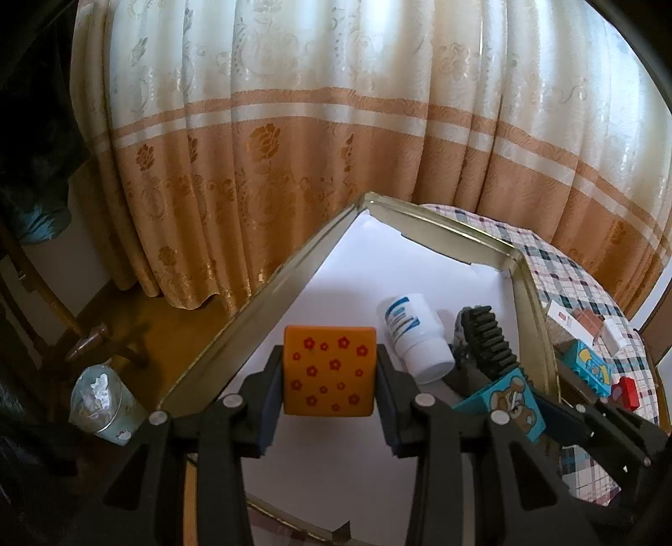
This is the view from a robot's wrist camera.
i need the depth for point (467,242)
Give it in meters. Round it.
0.25
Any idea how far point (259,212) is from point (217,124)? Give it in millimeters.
239
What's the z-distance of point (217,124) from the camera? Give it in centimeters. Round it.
45
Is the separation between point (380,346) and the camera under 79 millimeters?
Nope
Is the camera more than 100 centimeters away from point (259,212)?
Nope
